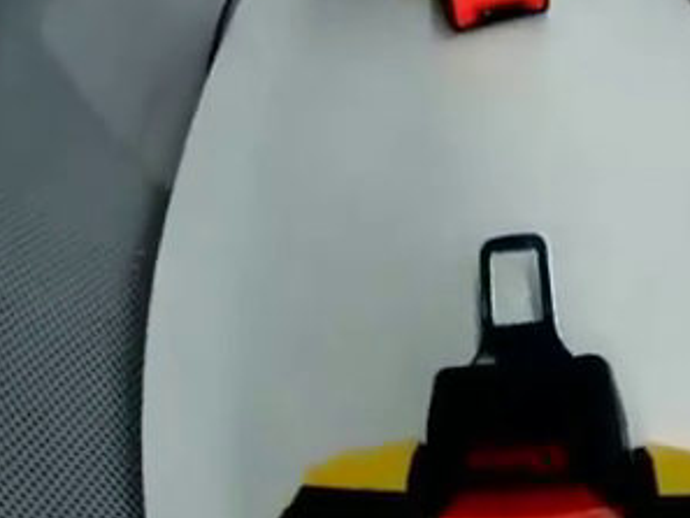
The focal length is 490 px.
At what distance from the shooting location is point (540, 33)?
7.73 inches

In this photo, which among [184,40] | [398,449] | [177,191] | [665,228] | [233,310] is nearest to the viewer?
[398,449]

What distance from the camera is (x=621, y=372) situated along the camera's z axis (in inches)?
4.74

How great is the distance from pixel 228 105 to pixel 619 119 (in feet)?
0.669

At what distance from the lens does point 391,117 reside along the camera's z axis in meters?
0.205

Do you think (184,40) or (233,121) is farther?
(184,40)

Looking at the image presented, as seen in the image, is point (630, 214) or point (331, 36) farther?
point (331, 36)

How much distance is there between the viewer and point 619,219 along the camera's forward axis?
14.1 cm

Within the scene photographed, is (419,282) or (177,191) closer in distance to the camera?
(419,282)

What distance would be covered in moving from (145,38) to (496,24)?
0.225m

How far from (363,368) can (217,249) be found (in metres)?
0.092

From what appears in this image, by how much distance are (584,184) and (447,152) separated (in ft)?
0.181

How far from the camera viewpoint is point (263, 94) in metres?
0.256

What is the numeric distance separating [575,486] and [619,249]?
0.079 m

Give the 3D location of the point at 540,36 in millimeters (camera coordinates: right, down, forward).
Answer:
(84, -104, 196)

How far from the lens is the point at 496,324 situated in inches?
5.42

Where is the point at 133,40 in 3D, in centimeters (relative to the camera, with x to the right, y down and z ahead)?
(-14.8, -13.2, 27.7)

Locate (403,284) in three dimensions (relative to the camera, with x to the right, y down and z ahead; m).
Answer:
(0.019, 0.009, 0.165)

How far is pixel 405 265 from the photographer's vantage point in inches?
6.60

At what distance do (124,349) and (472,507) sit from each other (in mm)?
176

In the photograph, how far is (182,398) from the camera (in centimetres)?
18.6

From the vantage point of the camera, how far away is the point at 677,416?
107 mm

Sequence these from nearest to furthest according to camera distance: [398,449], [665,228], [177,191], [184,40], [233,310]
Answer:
[398,449], [665,228], [233,310], [177,191], [184,40]
